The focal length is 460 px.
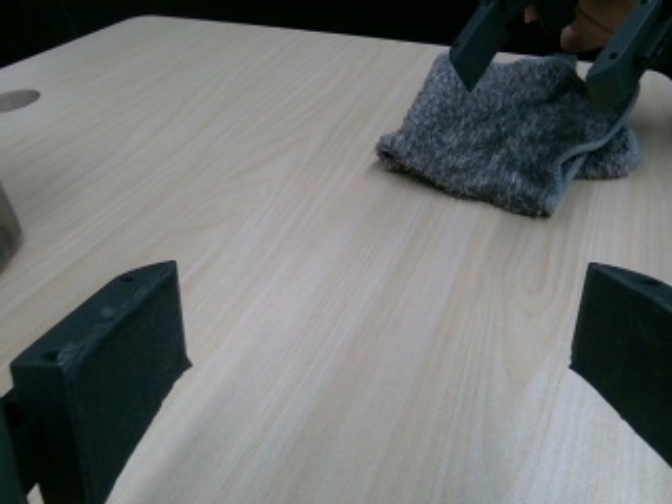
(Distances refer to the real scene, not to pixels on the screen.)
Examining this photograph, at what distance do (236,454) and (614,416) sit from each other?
0.137m

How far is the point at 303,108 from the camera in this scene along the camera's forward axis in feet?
1.187

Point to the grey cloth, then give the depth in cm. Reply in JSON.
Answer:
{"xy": [511, 141], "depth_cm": 27.2}

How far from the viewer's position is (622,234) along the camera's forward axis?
0.237m

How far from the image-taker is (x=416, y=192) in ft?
0.889

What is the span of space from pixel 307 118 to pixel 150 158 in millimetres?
118

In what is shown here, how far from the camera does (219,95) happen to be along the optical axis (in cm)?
38.7

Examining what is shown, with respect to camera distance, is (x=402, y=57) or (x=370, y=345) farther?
(x=402, y=57)

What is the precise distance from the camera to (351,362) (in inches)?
7.32

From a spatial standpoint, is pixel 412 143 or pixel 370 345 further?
pixel 412 143

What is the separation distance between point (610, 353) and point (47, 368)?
9.6cm

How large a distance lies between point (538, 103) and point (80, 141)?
0.324 metres

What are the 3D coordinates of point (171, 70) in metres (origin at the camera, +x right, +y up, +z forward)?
(-0.158, 0.174, 0.436)

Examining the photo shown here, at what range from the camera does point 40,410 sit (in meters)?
0.062

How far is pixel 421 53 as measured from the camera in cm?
43.8

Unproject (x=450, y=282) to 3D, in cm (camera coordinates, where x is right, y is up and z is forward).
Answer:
(5.4, -1.4, 21.6)

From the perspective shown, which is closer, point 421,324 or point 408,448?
point 408,448

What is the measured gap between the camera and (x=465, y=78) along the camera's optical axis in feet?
0.787
